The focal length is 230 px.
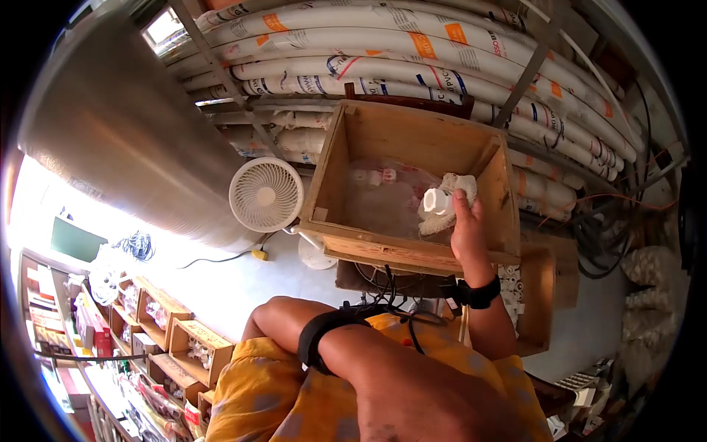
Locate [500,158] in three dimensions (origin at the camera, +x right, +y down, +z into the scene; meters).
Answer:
(0.338, -0.139, 0.427)

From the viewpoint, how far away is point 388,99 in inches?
24.17

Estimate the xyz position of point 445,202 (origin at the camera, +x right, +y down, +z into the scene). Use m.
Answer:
(0.142, -0.025, 0.326)

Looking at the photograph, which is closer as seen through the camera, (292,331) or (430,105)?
(292,331)

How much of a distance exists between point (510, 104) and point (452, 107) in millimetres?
196

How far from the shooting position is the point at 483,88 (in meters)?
0.564

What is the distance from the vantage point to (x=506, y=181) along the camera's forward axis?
398 millimetres

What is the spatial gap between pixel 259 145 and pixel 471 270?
1259 millimetres

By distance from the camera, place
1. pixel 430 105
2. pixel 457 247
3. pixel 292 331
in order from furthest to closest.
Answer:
pixel 430 105 > pixel 457 247 > pixel 292 331

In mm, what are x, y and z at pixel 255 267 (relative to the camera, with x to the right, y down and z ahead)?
(-626, 312, 1347)

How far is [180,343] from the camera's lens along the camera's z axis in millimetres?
984

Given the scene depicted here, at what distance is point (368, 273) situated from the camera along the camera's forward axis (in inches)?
34.04

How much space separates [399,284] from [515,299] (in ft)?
1.712

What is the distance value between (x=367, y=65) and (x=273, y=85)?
367 millimetres

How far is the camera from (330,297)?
1.286m

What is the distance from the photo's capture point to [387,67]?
59.7 centimetres

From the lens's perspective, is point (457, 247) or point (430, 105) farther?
point (430, 105)

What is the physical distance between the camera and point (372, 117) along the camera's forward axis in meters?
0.493

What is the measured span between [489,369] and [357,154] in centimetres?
58.5

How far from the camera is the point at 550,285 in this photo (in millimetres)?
580

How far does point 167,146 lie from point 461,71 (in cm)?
110.6

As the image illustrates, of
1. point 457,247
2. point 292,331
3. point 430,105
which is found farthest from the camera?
point 430,105
